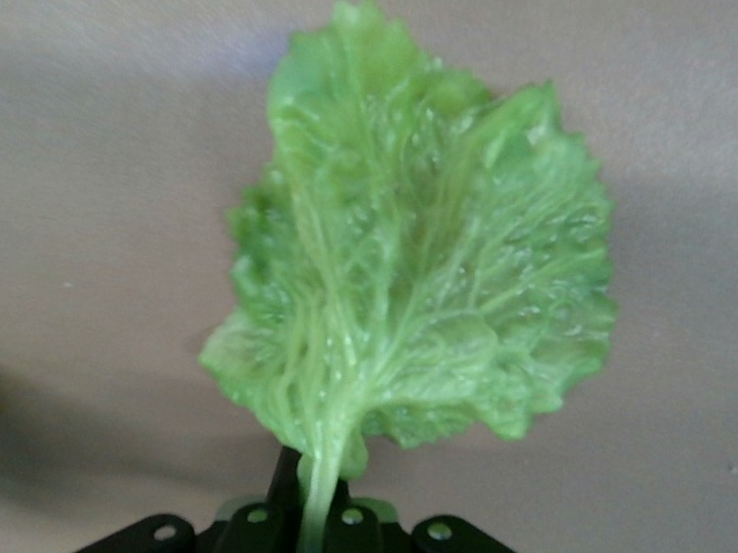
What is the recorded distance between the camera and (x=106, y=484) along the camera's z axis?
165 mm

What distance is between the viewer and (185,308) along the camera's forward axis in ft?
0.483

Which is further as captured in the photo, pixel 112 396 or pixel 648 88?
pixel 112 396

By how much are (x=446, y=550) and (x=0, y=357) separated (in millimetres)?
140

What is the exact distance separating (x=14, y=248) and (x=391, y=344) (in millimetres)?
110

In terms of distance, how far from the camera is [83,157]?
136mm

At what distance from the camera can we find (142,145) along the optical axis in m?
0.135

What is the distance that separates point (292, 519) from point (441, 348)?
0.183ft

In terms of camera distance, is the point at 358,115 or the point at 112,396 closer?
the point at 358,115

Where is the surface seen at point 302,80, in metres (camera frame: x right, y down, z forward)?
(-0.015, -0.045, 0.120)

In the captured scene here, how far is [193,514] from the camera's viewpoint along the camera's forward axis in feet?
0.550

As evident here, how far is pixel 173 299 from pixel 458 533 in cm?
9.6

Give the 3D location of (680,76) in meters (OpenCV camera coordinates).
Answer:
(0.075, -0.048, 0.128)

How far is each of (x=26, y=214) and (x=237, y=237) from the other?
63 millimetres

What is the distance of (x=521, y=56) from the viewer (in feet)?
0.418

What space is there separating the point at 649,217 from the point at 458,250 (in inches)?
2.18

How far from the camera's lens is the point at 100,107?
133 millimetres

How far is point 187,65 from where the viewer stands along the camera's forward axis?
0.425 feet

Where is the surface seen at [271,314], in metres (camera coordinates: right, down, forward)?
(-0.025, 0.010, 0.131)

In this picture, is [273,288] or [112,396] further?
[112,396]

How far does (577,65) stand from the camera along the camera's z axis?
12.8 centimetres
